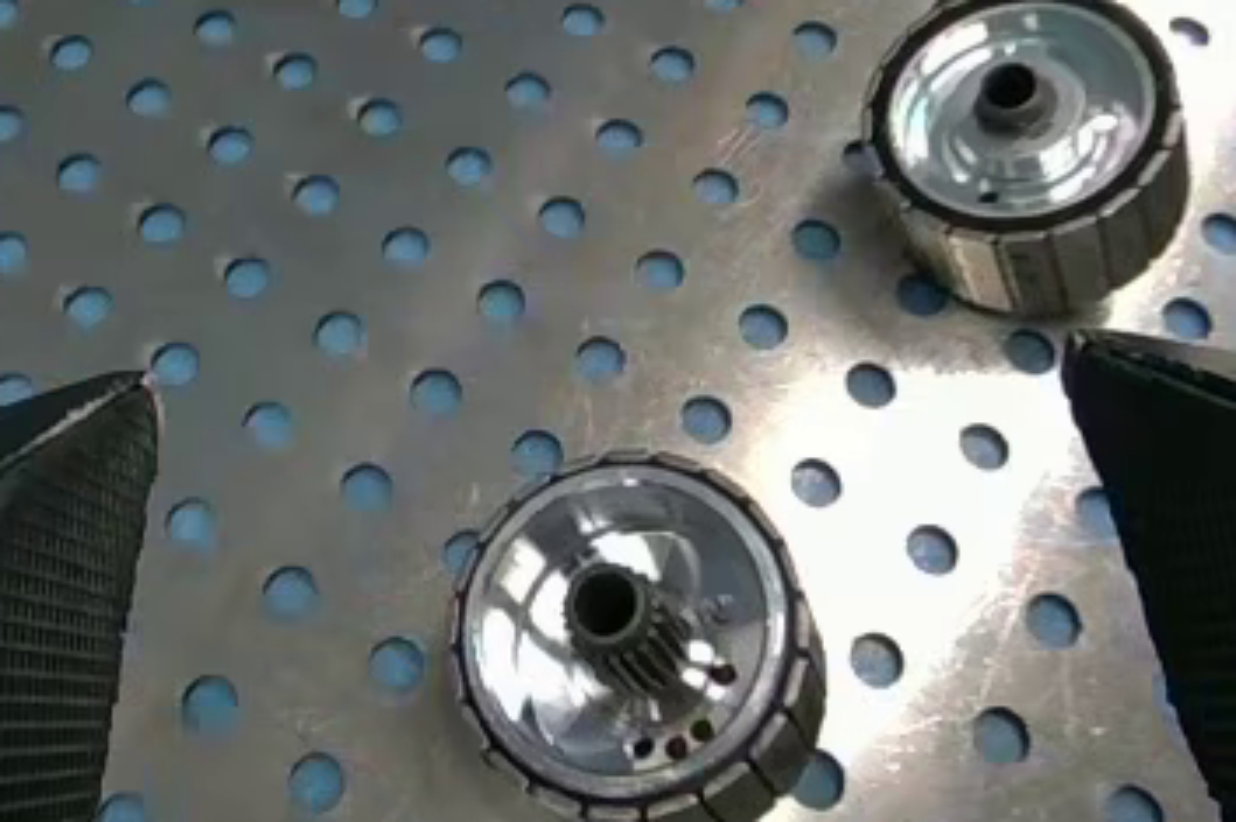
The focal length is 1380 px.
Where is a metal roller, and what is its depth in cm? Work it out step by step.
Position in the image: (1020, 124)
Endpoints: (893, 206), (1172, 84)
Size in pixels = sqrt((1172 - 893)^2 + (206 - 84)^2) = 305 px
Physical size: about 3.7 cm
Distance = focal length * physical size / size in pixels = 1380 * 3.7 / 305 = 16.7 cm
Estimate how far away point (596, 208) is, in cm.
19.5
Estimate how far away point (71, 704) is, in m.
0.084
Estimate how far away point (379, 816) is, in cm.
15.7
